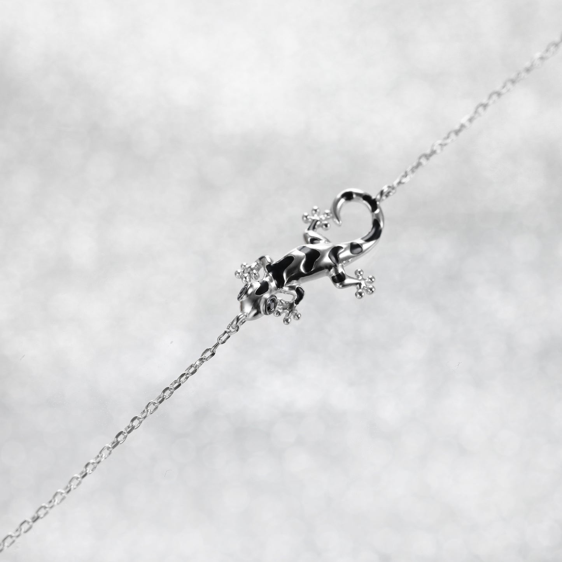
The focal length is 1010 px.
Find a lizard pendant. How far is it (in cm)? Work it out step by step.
Position in the image: (309, 264)
Edges: (241, 312), (381, 212)
Size in the image = sqrt((381 - 241)^2 + (312 - 212)^2) = 172 px
Actual size ≈ 2.2 cm
Depth = focal length * actual size / size in the image = 1010 * 2.2 / 172 = 12.9 cm
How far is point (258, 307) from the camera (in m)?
0.13
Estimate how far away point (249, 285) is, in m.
0.13
